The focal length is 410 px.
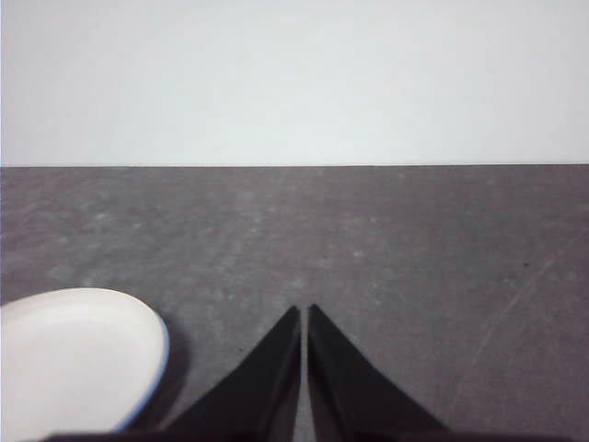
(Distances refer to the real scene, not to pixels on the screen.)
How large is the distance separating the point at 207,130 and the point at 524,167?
557 millimetres

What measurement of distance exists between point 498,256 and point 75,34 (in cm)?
75.1

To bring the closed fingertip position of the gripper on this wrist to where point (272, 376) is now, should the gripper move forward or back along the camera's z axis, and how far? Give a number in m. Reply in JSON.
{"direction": "back", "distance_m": 0.041}

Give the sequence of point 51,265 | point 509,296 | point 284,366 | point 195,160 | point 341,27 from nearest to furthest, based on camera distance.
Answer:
point 284,366 → point 509,296 → point 51,265 → point 341,27 → point 195,160

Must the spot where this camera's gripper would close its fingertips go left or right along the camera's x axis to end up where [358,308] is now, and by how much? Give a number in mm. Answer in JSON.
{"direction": "right", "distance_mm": 58}

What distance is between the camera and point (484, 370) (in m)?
0.35

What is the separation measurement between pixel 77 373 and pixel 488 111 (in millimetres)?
670

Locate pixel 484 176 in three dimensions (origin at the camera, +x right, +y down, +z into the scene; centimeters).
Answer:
(29.9, -7.1, 68.3)

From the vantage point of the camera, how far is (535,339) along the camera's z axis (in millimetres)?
378

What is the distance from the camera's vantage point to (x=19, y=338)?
1.359 feet

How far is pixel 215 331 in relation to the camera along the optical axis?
416 millimetres

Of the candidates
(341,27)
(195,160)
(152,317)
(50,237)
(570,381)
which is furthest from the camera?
(195,160)

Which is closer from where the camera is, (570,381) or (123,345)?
(570,381)

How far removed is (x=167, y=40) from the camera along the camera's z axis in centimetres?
69.8

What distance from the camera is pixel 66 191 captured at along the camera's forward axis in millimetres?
751

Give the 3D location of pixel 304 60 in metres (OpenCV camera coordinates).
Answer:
(0.004, -0.262, 0.683)

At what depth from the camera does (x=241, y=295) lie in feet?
1.52

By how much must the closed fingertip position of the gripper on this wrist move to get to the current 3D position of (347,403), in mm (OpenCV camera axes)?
(7, 3, -50)

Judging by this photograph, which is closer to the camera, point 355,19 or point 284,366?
point 284,366

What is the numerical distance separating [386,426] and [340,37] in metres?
0.68

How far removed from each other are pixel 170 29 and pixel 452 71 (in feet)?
1.52

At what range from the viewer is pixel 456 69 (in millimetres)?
658

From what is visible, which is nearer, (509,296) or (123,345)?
(123,345)

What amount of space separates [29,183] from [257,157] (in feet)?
1.44

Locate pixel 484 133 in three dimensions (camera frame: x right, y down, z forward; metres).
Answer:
(0.306, -0.145, 0.699)

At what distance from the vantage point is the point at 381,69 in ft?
2.21

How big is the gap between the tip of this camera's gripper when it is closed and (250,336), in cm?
29.9
